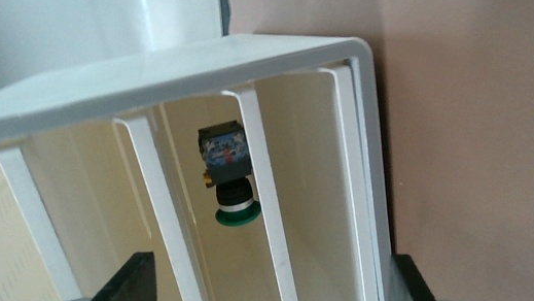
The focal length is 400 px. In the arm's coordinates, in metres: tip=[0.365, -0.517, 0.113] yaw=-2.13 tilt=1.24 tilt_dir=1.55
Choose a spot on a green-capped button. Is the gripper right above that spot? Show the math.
Green-capped button: pixel (233, 180)
Where the gripper would land: (493, 195)
Offset right in the picture ~ -0.140 m
Offset up in the picture ~ -0.068 m, ignoring height (the point only appears above the landing spot because of the viewpoint)
Picture right, in the arm's axes = (cos(yaw), sin(yaw)) = (cos(-2.13), sin(-2.13)) = (-0.531, -0.848)
Picture up, in the arm's axes = (-sin(yaw), cos(yaw)) = (0.848, -0.531)
Move = offset right * picture right + offset up * picture up = -0.140 * (-0.531, -0.848) + (-0.068) * (0.848, -0.531) = (0.017, 0.155) m
Target = tip + move = (0.365, -0.517) + (0.017, 0.155) = (0.382, -0.362) m
Length of the move = sqrt(0.017**2 + 0.155**2) = 0.156 m
Lined up (within 0.02 m)? 0.156 >= 0.02, so no
